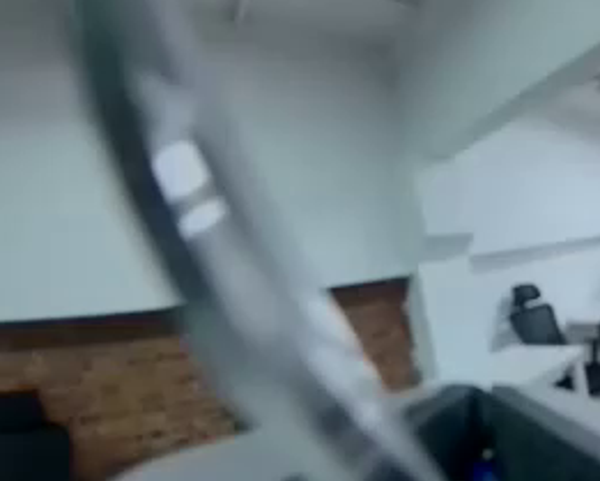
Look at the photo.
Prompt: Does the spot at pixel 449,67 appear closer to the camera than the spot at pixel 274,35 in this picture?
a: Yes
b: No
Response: a

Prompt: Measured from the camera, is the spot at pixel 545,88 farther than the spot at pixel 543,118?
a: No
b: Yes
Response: a

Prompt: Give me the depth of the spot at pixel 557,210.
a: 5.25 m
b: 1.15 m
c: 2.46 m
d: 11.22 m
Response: c

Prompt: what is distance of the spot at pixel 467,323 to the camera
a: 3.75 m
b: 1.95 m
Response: b

